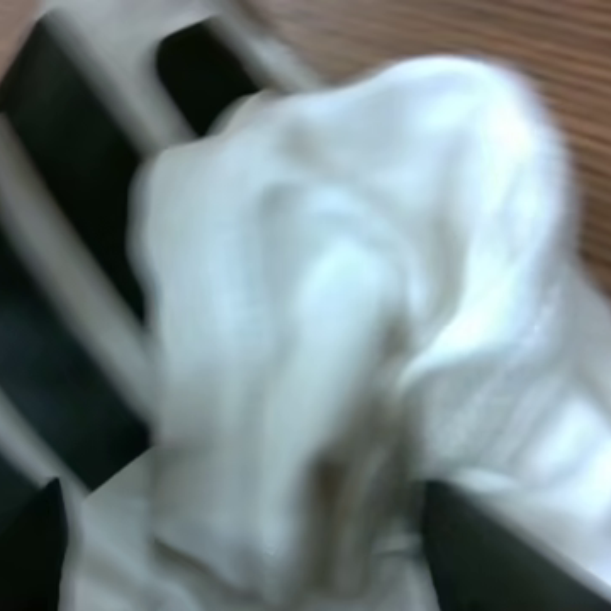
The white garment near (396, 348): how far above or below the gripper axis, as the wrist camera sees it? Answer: Up 20 mm.
